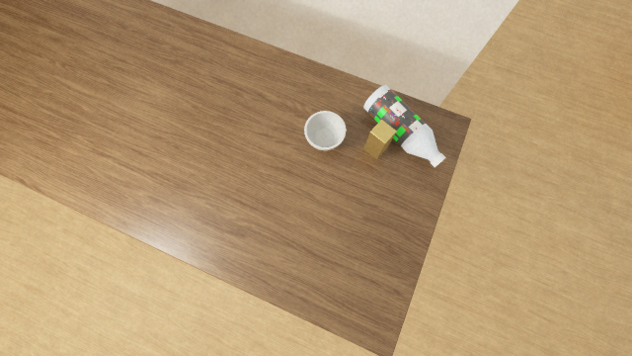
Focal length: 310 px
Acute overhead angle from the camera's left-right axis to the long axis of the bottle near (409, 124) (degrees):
50
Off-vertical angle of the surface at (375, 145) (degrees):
0
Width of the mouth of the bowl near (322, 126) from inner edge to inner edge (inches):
3
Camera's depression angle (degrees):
75
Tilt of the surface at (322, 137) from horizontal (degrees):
0
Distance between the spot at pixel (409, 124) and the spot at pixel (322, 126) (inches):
7
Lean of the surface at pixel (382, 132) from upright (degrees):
89
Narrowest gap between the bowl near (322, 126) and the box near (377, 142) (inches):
2
